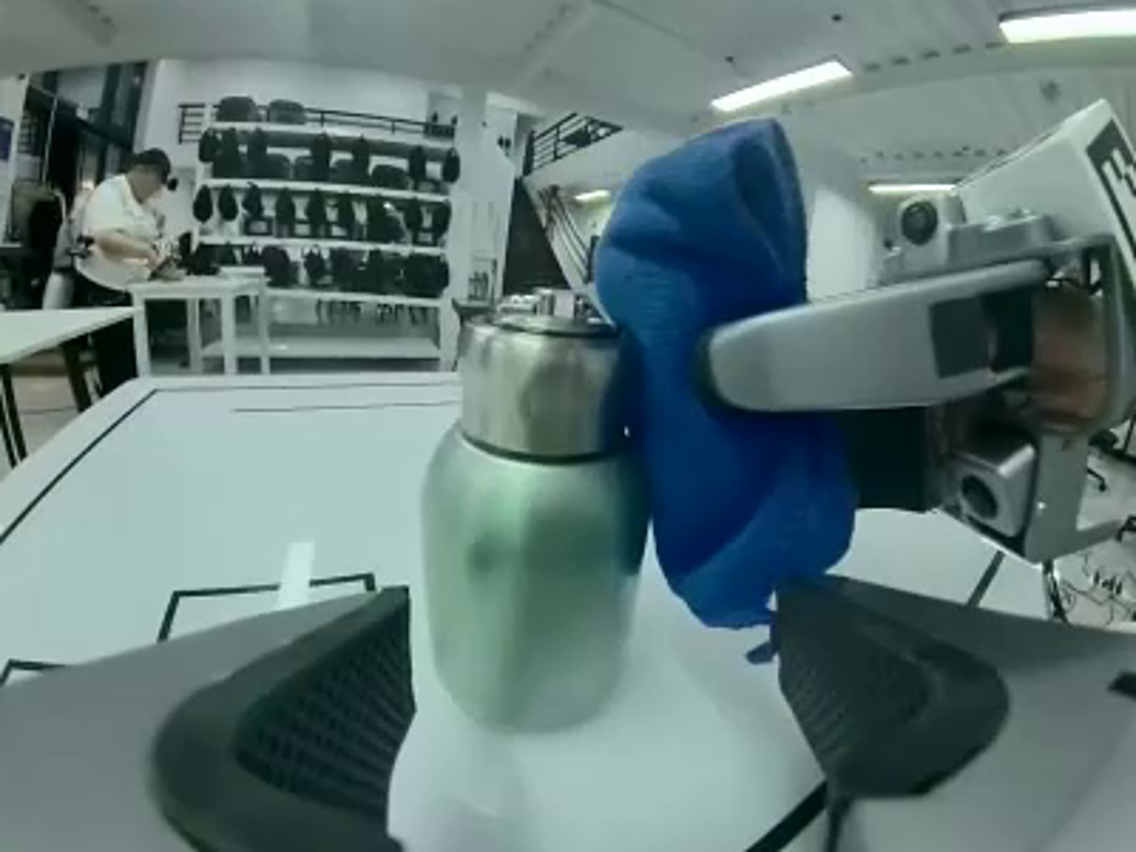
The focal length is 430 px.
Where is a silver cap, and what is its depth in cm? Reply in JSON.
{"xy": [541, 373], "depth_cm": 10.6}
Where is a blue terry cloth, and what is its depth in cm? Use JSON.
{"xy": [705, 242], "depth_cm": 12.1}
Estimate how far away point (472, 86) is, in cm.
327.8
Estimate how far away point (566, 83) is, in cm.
352.2
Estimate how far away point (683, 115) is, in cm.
396.3
